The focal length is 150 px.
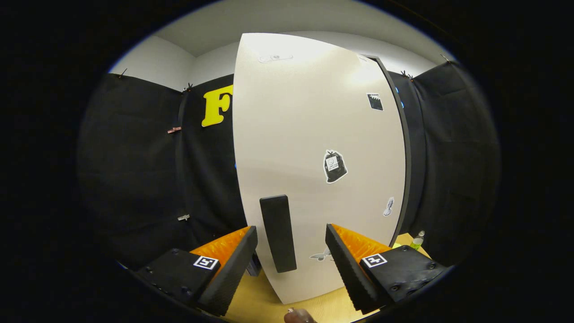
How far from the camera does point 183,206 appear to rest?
2.666 feet

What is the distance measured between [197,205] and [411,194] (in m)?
1.59

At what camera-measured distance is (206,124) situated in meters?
0.83

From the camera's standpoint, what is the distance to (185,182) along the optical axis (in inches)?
33.12

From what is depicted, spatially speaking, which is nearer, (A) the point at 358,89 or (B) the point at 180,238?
(A) the point at 358,89

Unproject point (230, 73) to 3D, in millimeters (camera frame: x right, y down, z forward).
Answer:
(-455, -810, 816)

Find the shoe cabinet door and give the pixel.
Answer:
[314,148]

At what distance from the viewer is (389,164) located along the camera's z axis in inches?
10.53

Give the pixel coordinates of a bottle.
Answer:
(418, 240)

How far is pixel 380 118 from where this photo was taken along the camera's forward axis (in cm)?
25.6

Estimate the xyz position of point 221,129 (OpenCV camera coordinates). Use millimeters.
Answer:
(-440, -277, 837)

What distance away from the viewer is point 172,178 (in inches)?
30.63

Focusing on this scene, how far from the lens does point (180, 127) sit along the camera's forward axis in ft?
2.68

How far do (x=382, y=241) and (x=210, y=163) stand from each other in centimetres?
98.7

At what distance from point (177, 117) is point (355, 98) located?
3.887 feet

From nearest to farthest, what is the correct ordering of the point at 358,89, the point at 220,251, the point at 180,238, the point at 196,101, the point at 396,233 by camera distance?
the point at 220,251
the point at 358,89
the point at 396,233
the point at 180,238
the point at 196,101

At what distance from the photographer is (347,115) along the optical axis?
246mm

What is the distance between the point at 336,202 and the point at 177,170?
104.7 cm

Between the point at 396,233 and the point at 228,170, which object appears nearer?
the point at 396,233
